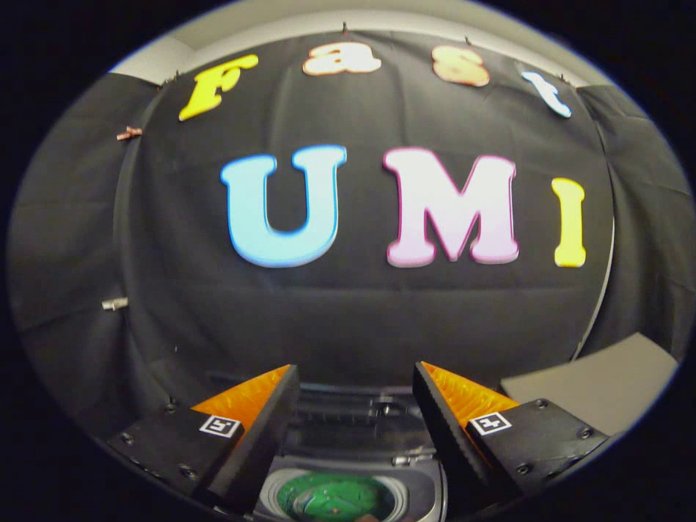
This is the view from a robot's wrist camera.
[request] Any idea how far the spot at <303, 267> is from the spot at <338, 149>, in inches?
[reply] 12.9
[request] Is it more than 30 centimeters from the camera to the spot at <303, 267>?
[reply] yes
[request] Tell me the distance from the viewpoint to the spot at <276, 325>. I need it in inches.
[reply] 22.6
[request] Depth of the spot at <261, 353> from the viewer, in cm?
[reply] 59.3
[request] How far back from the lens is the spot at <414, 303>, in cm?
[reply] 54.5
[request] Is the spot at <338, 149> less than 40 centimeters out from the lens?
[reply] no
